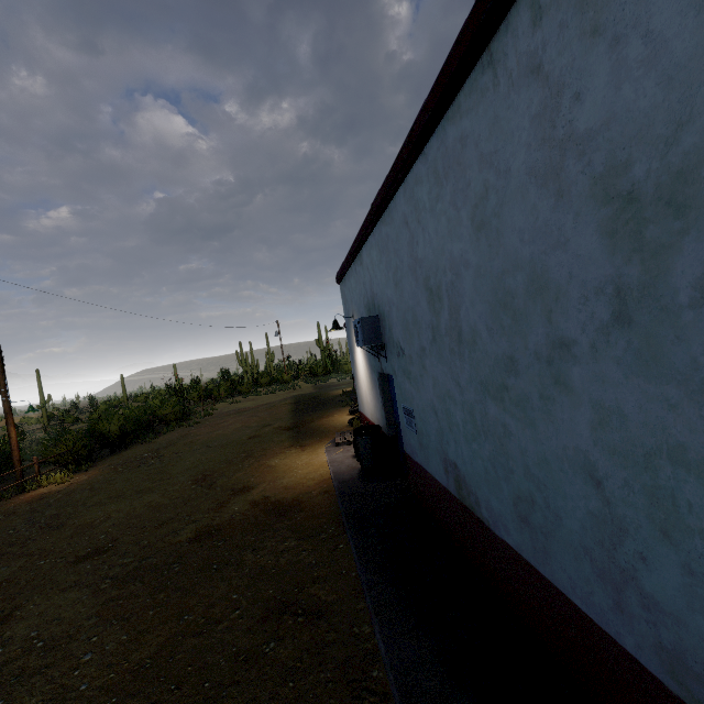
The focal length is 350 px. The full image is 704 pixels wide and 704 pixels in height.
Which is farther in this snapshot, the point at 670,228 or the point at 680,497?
the point at 680,497

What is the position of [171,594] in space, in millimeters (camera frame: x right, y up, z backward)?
(-2394, -3208, -4656)

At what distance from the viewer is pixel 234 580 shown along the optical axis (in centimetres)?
475

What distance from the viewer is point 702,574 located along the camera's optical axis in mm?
1620

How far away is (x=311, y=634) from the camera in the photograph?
3.64 metres

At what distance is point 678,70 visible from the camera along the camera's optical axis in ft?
4.61

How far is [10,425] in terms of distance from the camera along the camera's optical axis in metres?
11.7

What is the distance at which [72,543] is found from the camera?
22.0 ft

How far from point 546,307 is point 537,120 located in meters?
1.15

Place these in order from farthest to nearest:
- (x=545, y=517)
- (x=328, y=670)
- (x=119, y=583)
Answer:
(x=119, y=583) → (x=328, y=670) → (x=545, y=517)

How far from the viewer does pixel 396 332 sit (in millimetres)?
5801

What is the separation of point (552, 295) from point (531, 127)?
3.48 feet

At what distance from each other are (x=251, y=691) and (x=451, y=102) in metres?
5.45

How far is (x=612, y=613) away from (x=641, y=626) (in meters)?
0.21

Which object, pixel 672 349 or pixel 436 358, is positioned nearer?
pixel 672 349

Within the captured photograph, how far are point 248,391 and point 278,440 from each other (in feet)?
82.4

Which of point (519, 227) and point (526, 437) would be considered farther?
point (526, 437)

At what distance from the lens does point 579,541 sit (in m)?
2.38

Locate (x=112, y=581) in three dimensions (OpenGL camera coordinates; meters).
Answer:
(-3.48, -3.34, -5.12)

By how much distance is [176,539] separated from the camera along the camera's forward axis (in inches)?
242

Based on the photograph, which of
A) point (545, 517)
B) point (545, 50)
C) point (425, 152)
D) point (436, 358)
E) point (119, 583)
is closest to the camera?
point (545, 50)

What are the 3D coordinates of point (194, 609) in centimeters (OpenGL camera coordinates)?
(-192, -314, -429)

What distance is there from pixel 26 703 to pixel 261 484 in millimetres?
5004
